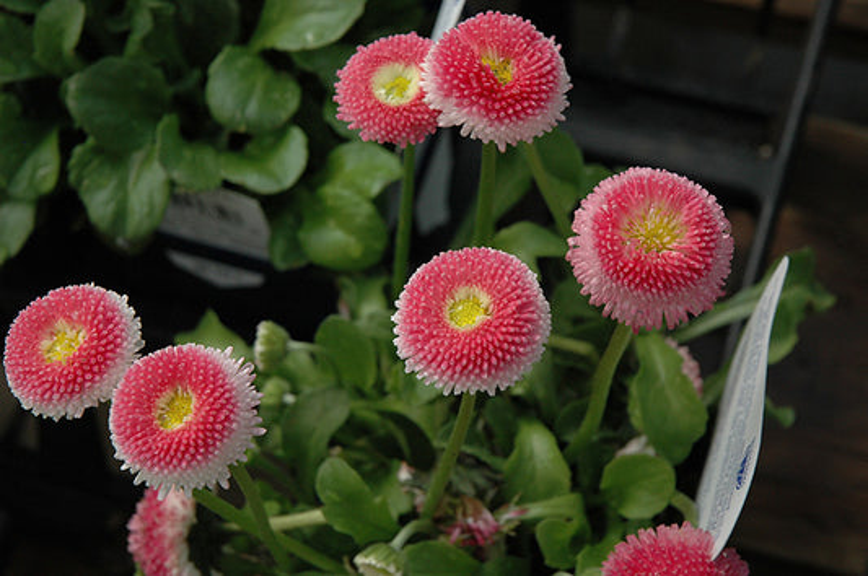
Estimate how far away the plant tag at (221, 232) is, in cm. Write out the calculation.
Endpoints: (159, 231), (269, 231)
True size ≈ 4.0 cm
Size in the image = 269 − 159 = 110 px
Focal length ≈ 2660 px
Distance from the camera = focal length × true size ÷ size in the image = 2660 × 4.0 ÷ 110 = 96.7 cm
